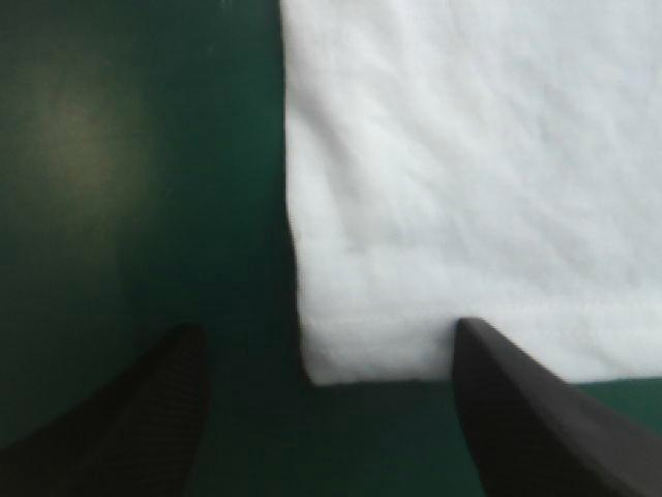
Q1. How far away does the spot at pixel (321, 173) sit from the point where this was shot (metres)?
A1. 0.111

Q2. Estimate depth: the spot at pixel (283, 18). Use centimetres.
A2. 10.2

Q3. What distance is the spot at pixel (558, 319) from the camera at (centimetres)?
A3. 12.3

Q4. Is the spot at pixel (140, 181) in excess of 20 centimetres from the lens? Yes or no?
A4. No

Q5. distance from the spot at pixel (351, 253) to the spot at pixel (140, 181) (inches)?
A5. 1.9

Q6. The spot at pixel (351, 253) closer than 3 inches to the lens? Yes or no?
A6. No

